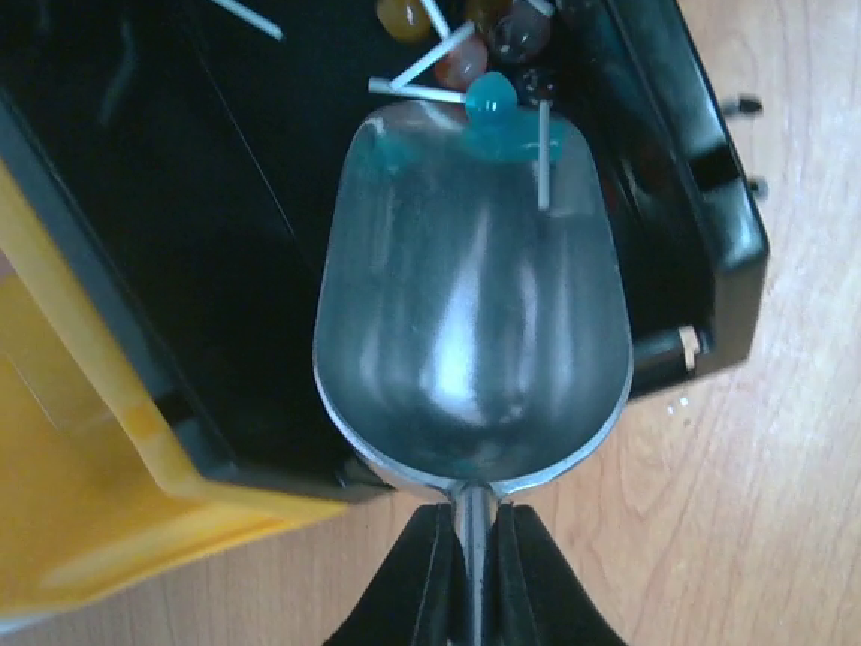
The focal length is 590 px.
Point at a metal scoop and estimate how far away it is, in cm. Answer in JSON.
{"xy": [467, 328], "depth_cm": 11.9}
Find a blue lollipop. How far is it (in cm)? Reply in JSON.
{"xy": [489, 102], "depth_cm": 14.9}
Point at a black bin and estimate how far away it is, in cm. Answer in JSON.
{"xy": [706, 177], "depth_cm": 9.0}
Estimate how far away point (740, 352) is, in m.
0.136
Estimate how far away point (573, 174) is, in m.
0.134
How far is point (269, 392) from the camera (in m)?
0.144
